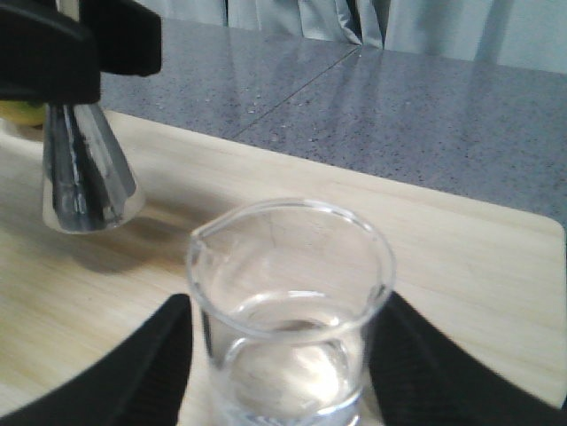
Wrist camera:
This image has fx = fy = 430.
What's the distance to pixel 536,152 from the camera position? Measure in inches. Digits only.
12.2
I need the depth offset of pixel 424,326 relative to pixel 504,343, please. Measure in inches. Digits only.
-2.3
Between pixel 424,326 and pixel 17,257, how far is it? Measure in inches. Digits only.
6.7
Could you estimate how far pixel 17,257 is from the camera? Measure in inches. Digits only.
7.3
